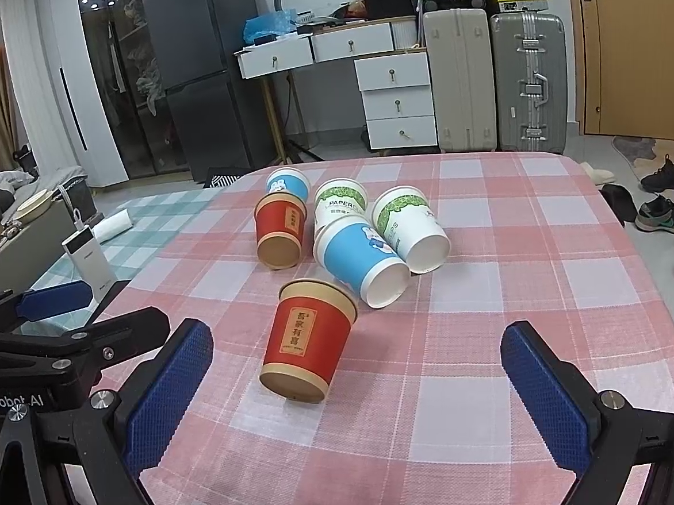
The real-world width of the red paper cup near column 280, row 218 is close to 0.060 m.
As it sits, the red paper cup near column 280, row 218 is 0.068 m tall.
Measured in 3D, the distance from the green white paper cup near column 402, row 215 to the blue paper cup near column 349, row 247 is 0.074 m.
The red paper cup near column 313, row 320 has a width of 0.058 m.
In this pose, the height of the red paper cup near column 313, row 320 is 0.071 m.
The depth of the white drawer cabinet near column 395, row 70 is 1.670 m.
